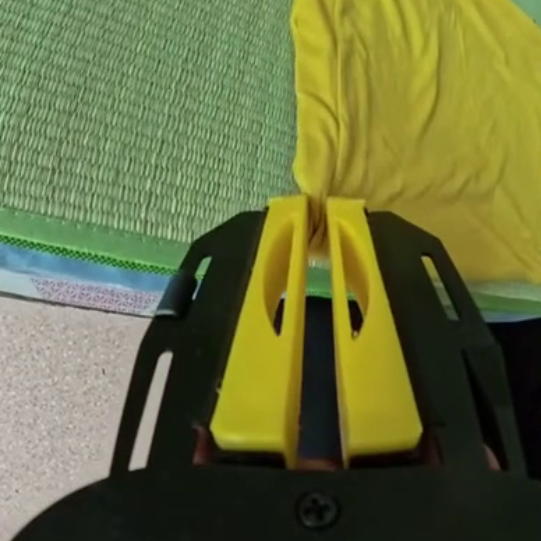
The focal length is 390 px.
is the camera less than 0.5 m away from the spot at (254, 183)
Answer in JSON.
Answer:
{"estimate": true}
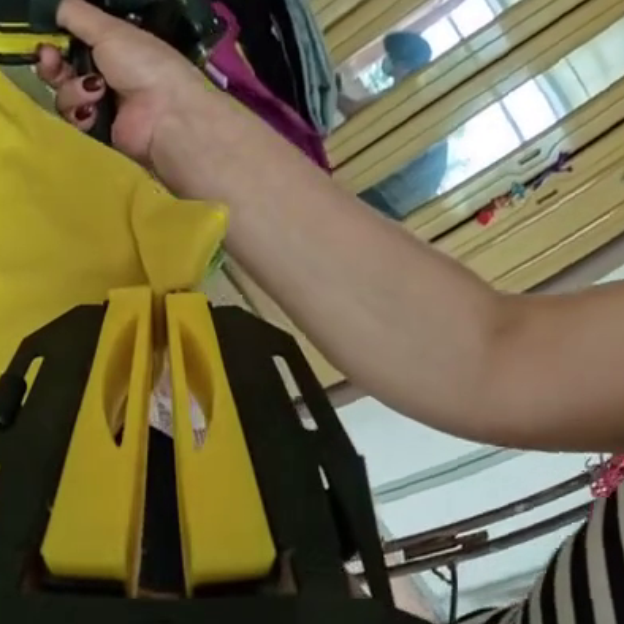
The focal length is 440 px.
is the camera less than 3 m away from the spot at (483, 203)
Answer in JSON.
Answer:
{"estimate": true}
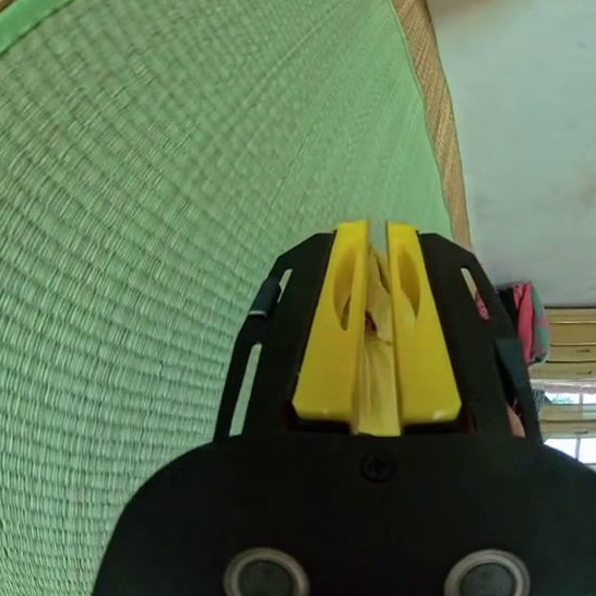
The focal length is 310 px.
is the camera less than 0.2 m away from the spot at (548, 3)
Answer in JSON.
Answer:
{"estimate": false}
